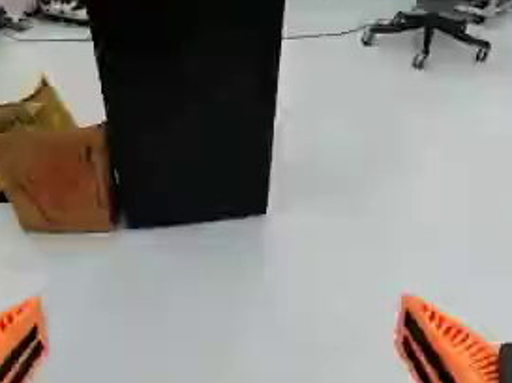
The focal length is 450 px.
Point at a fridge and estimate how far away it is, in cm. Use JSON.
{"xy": [190, 91], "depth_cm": 111.3}
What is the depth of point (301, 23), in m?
2.77
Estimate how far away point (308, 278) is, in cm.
121.4
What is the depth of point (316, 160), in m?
1.64
